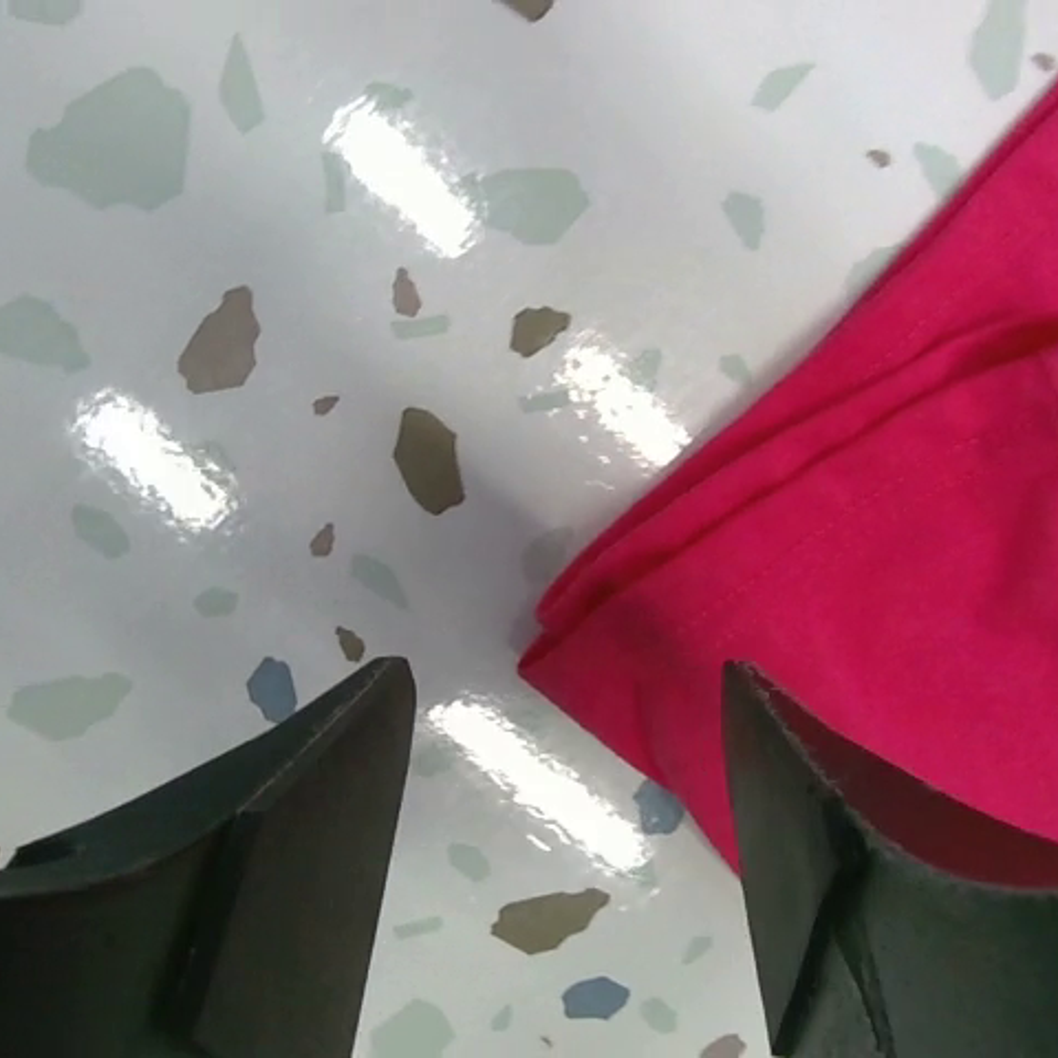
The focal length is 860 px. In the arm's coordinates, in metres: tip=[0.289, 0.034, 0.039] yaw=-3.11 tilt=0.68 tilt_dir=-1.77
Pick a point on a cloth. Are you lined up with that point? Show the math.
Cloth: pixel (1001, 534)
Going straight down, the gripper lands at: (543, 629)
Gap right in the picture ≈ 0.101 m
Gap up in the picture ≈ 0.018 m
Picture right, in the arm's axes = (cos(yaw), sin(yaw)) = (cos(-3.11), sin(-3.11)) = (-1.000, -0.032)
Picture up, in the arm's axes = (-sin(yaw), cos(yaw)) = (0.032, -1.000)
Move = gap right × picture right + gap up × picture up = 0.101 × (-1.000, -0.032) + 0.018 × (0.032, -1.000) = (-0.100, -0.021) m
Goal = tip + move = (0.289, 0.034) + (-0.100, -0.021) = (0.189, 0.013) m
Distance to move = √((-0.100)² + (-0.021)²) = 0.102 m
Lined up (within 0.02 m)? 0.102 ≥ 0.02, so no
